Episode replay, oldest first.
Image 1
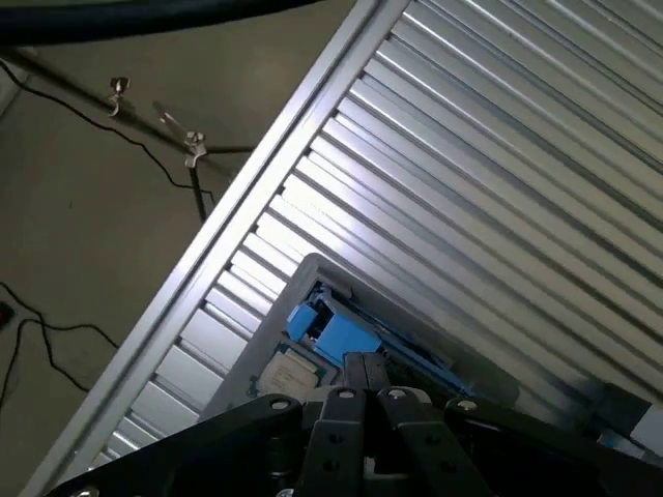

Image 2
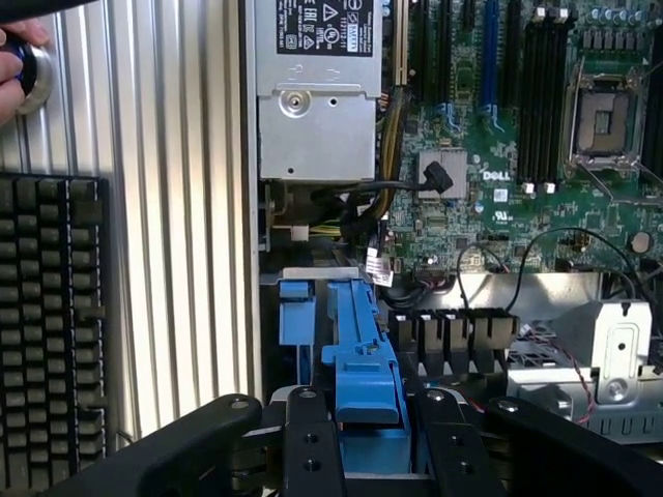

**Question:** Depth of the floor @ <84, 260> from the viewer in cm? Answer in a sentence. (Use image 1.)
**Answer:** As far as I can tell, the floor @ <84, 260> is 125.7 centimeters from the camera.

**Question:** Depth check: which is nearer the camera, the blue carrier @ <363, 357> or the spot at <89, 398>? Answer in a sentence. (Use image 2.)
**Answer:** Between the blue carrier @ <363, 357> and the spot at <89, 398>, the lens is nearest to the blue carrier @ <363, 357>.

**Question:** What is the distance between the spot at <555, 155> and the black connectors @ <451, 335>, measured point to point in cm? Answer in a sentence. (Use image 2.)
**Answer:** In the real scene, the spot at <555, 155> and the black connectors @ <451, 335> are separated by 20.5 centimeters, point to point.

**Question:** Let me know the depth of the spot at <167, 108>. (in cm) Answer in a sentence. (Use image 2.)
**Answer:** The spot at <167, 108> sits 37.2 centimeters from the camera.

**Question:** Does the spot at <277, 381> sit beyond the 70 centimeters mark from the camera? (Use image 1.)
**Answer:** no

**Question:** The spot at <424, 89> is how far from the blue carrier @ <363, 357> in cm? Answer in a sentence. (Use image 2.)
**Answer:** The estimated distance from the spot at <424, 89> to the blue carrier @ <363, 357> is 30.1 centimeters.

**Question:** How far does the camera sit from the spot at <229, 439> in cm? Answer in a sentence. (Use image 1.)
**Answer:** The depth of the spot at <229, 439> is 8.9 centimeters.

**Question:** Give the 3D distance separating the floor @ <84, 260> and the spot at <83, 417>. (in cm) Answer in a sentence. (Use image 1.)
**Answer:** The spot at <83, 417> lies at a distance from the floor @ <84, 260> of about 106.3 centimeters.

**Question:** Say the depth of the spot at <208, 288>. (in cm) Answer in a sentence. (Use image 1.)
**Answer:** The distance from the camera to the spot at <208, 288> is 35.3 centimeters.

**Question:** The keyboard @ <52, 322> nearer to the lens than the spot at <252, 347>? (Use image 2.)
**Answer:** no

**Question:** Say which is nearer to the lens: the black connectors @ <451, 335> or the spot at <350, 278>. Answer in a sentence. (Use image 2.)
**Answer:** Of the black connectors @ <451, 335> and the spot at <350, 278>, nearest the camera position is the spot at <350, 278>.

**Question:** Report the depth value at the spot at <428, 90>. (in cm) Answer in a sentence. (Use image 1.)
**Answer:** The z-distance from the camera to the spot at <428, 90> is 34.6 centimeters.

